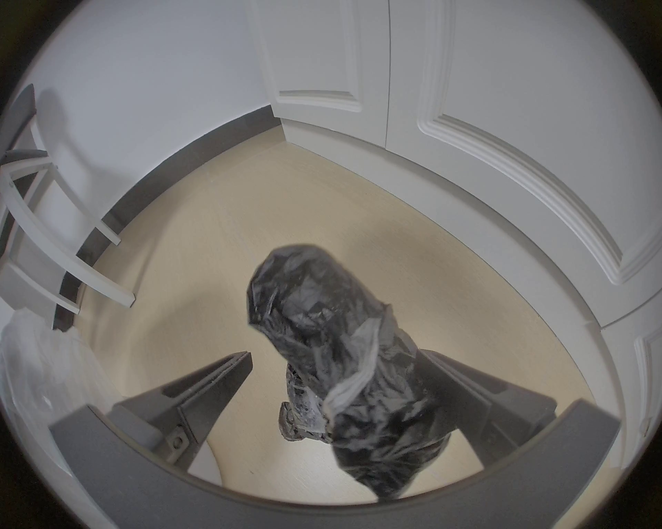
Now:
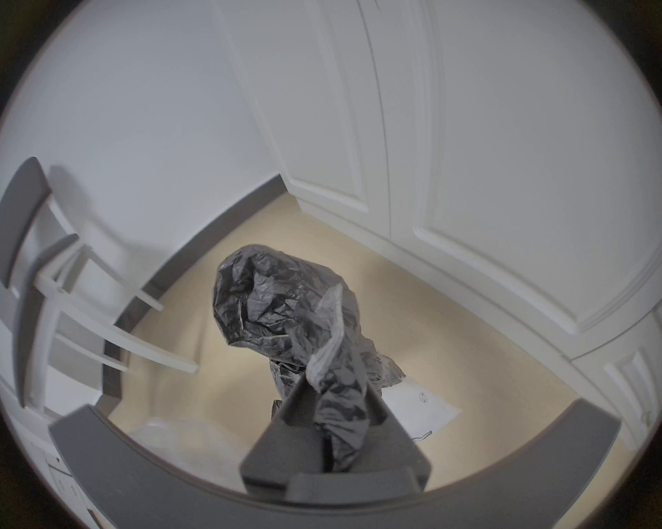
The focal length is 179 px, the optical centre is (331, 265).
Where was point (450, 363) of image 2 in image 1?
[452, 317]
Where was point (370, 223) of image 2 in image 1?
[362, 129]
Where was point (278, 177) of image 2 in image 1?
[268, 107]
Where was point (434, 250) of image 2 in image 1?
[443, 150]
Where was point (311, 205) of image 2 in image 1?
[296, 130]
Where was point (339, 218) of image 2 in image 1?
[326, 139]
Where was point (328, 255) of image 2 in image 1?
[306, 179]
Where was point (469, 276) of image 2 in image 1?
[488, 188]
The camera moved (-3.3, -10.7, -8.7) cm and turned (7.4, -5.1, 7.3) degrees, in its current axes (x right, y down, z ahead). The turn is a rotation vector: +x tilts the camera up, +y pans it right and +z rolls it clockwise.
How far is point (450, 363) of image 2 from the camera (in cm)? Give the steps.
Match in image 1: (452, 317)
Lens distortion: too large to triangulate
Depth by eye: about 25.8 cm
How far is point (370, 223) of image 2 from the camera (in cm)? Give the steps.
Match in image 1: (362, 129)
Lens distortion: too large to triangulate
Depth by eye: about 35.3 cm
